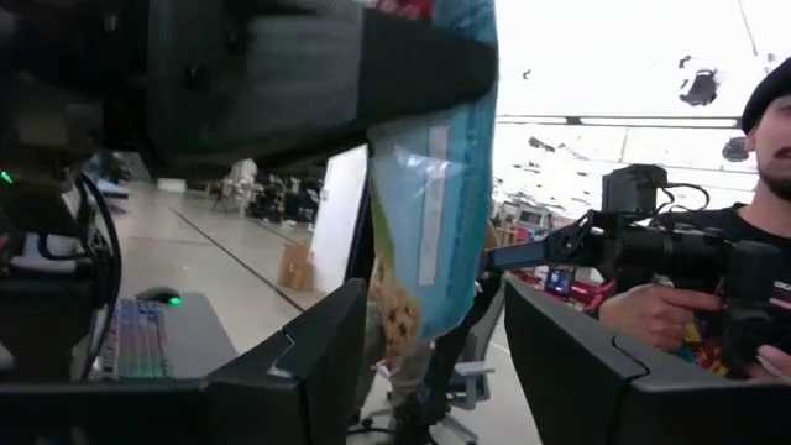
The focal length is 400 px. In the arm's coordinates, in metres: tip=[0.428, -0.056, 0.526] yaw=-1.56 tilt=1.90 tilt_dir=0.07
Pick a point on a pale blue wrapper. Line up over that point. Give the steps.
Pale blue wrapper: pixel (431, 186)
Where the gripper would land: (436, 295)
Error right in the picture ≈ -0.006 m
Error up in the picture ≈ -0.001 m
Picture right, in the arm's axes = (cos(yaw), sin(yaw)) = (cos(-1.56), sin(-1.56)) = (0.011, -1.000)
Picture up, in the arm's axes = (-sin(yaw), cos(yaw)) = (1.000, 0.011)
Move = error right × picture right + error up × picture up = -0.006 × (0.011, -1.000) + (-0.001) × (1.000, 0.011) = (-0.001, 0.006) m
Goal = tip + move = (0.428, -0.056) + (-0.001, 0.006) = (0.427, -0.050) m
Length of the move = √((-0.001)² + 0.006²) = 0.006 m
Already lined up (within 0.02 m)? 0.006 < 0.02, so yes
